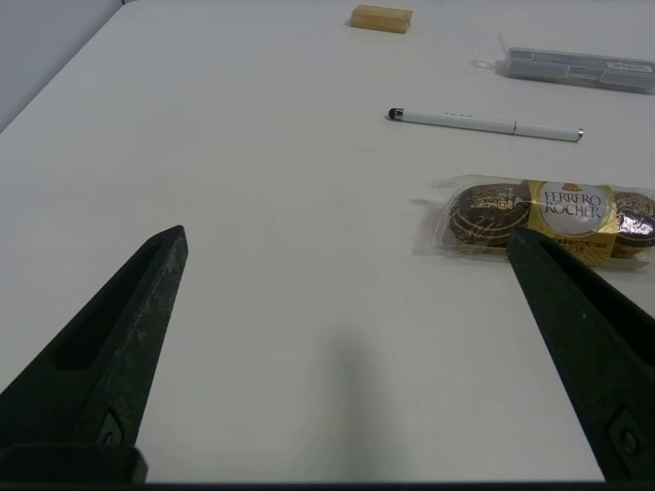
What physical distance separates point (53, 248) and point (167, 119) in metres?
0.145

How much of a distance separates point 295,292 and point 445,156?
0.157 metres

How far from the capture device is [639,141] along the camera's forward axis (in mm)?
328

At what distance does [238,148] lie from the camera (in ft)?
1.028

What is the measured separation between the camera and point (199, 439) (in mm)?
170

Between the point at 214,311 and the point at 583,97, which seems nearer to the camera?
the point at 214,311

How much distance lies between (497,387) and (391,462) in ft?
0.190

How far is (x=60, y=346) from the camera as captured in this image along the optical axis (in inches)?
3.00

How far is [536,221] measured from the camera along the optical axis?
0.225m

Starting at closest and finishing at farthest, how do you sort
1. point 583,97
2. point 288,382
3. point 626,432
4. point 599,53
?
point 626,432 < point 288,382 < point 583,97 < point 599,53

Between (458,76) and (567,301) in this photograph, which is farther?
(458,76)

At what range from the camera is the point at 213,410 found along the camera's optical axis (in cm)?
17.8

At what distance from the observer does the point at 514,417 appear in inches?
7.09

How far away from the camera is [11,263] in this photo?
23.3 cm

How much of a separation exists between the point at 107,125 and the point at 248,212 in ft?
0.521

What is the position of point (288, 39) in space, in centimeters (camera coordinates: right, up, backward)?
(-4.2, 21.6, -45.9)

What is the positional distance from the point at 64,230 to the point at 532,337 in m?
0.259

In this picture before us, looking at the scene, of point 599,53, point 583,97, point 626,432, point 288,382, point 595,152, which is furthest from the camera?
point 599,53

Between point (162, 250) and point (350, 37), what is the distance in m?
0.424

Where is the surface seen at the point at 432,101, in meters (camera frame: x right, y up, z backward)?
(0.086, 0.119, -0.366)

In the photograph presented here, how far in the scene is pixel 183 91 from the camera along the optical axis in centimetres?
37.5

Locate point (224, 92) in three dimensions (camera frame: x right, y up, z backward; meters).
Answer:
(-0.088, 0.131, -0.374)

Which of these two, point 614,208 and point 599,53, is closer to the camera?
point 614,208
